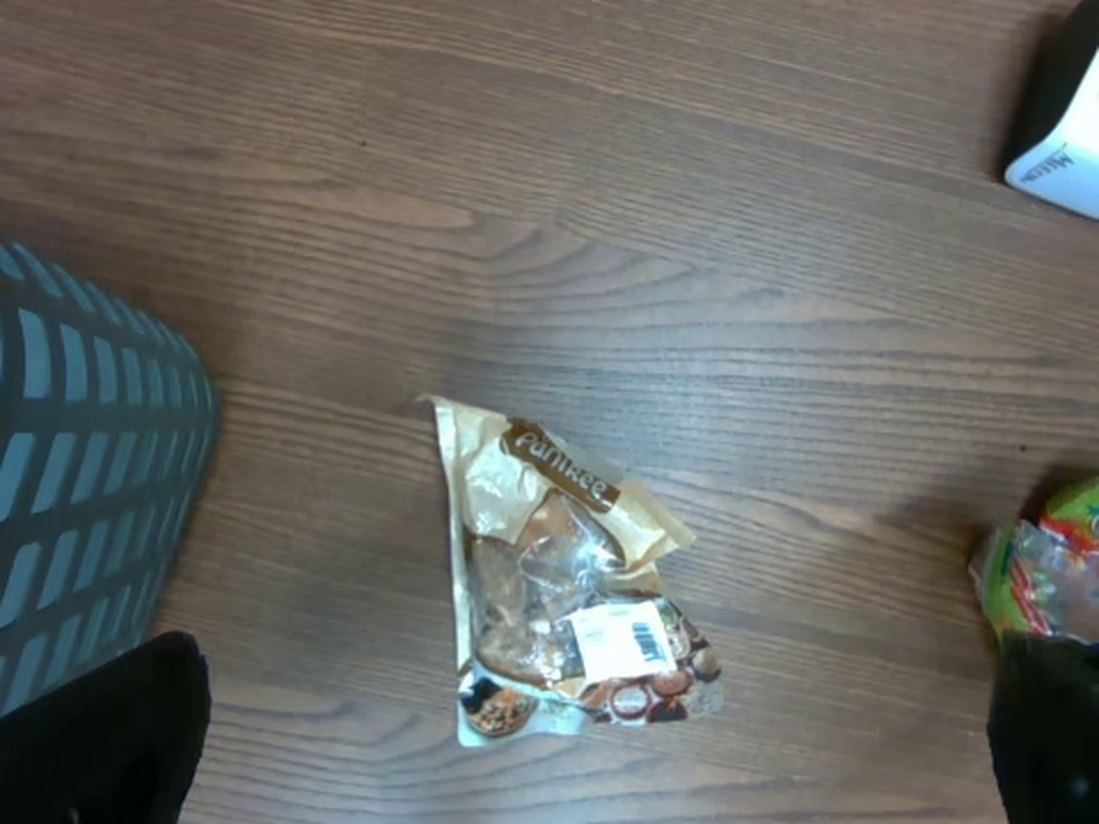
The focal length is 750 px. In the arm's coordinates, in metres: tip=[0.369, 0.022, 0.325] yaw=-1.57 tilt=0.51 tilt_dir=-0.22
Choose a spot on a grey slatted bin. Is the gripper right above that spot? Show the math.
Grey slatted bin: pixel (33, 397)
Going straight down, the gripper lands at: (518, 498)
Error right in the image ≈ -0.144 m
Error up in the image ≈ 0.042 m
Image right, in the arm's axes = (cos(yaw), sin(yaw)) = (cos(-1.57), sin(-1.57)) = (0.001, -1.000)
Image up, in the arm's axes = (-sin(yaw), cos(yaw)) = (1.000, 0.001)
Move = error right × image right + error up × image up = -0.144 × (0.001, -1.000) + 0.042 × (1.000, 0.001) = (0.042, 0.144) m
Goal = tip + move = (0.369, 0.022) + (0.042, 0.144) = (0.411, 0.166) m
Distance to move = √(0.042² + 0.144²) = 0.150 m
Lined up (within 0.02 m)? 0.150 ≥ 0.02, so no
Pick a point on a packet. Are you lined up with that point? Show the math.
Packet: pixel (582, 653)
Going straight down, the gripper lands at: (518, 498)
Error right in the image ≈ 0.034 m
Error up in the image ≈ -0.080 m
Image right, in the arm's axes = (cos(yaw), sin(yaw)) = (cos(-1.57), sin(-1.57)) = (0.001, -1.000)
Image up, in the arm's axes = (-sin(yaw), cos(yaw)) = (1.000, 0.001)
Move = error right × image right + error up × image up = 0.034 × (0.001, -1.000) + (-0.080) × (1.000, 0.001) = (-0.080, -0.034) m
Goal = tip + move = (0.369, 0.022) + (-0.080, -0.034) = (0.289, -0.012) m
Distance to move = √((-0.080)² + (-0.034)²) = 0.087 m
Lined up (within 0.02 m)? 0.087 ≥ 0.02, so no
